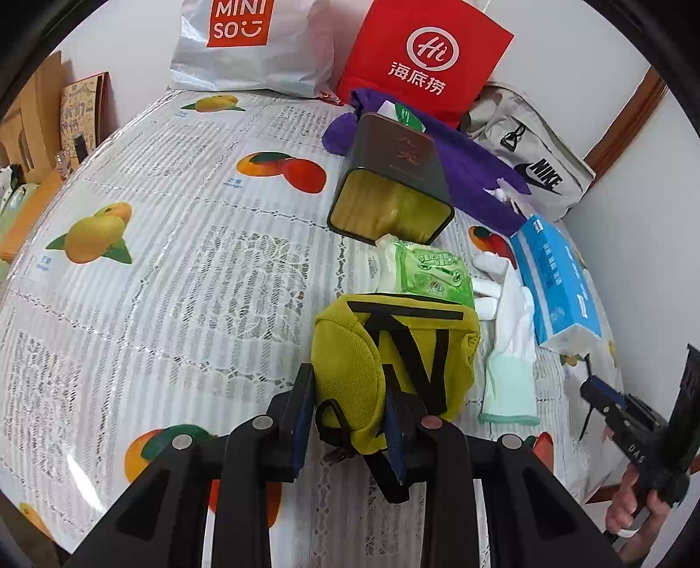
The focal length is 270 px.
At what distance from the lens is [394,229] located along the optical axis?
19.0 centimetres

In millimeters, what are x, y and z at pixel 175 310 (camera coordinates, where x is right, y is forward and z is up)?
(-97, 131, -4)

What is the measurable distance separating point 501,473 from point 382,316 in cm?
8.5

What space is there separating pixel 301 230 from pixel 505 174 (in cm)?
43.1

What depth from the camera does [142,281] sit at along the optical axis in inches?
5.11

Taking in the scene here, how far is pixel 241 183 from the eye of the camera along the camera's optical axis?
193 mm

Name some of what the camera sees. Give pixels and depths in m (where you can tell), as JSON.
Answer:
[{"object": "table", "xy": [153, 271], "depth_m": 0.135}, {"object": "green wipes packet", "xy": [431, 273], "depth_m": 0.177}, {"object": "dark tin", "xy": [394, 184], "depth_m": 0.157}, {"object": "yellow-green mesh pouch", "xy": [385, 354]}]

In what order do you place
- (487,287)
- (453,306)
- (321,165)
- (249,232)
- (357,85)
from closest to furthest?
(453,306), (249,232), (487,287), (321,165), (357,85)

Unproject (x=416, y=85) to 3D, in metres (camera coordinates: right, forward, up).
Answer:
(0.117, 0.322, 0.359)

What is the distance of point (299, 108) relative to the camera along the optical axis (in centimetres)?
29.3

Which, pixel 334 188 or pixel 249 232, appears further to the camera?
pixel 334 188

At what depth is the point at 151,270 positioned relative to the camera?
5.31 inches

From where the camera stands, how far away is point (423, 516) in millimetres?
118

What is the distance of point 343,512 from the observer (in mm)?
109

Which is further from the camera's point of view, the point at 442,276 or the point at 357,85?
the point at 357,85

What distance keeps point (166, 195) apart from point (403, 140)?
197mm

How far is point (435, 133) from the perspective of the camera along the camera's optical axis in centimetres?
37.4

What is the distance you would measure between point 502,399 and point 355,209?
0.178 m
